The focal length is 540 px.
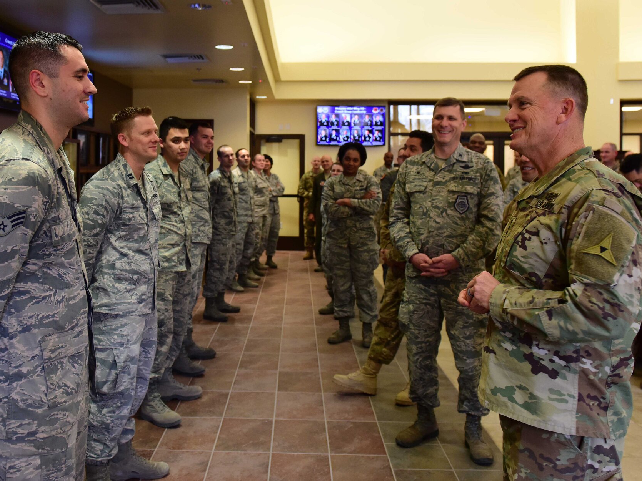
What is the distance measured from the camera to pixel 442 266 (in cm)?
273

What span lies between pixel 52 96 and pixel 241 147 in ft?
25.5

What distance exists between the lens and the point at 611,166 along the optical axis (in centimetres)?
638

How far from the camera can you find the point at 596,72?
958 cm

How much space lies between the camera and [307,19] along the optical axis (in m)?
10.4

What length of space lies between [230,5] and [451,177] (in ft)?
8.78

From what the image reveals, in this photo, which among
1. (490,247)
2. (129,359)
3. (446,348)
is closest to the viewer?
(129,359)

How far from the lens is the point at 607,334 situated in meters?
1.34

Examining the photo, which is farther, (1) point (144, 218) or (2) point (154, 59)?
(2) point (154, 59)

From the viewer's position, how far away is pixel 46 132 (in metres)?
1.56

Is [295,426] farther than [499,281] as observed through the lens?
Yes

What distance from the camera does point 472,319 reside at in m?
2.79

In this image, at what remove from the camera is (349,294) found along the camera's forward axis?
497cm

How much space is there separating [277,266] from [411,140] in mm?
5478

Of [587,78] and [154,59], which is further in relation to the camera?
[587,78]

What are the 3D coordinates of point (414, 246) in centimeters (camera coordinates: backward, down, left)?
(-291, 3, -50)

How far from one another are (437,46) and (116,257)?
32.0ft

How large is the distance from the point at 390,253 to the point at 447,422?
1061 millimetres

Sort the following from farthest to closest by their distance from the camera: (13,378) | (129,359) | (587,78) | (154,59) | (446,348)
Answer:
(587,78), (154,59), (446,348), (129,359), (13,378)

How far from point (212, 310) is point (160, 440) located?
268 centimetres

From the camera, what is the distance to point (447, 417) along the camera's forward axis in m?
3.33

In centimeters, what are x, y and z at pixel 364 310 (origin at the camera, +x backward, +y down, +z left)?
(-484, 63, -39)

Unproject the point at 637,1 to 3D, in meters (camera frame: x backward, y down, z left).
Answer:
(-10.05, -4.31, -5.69)
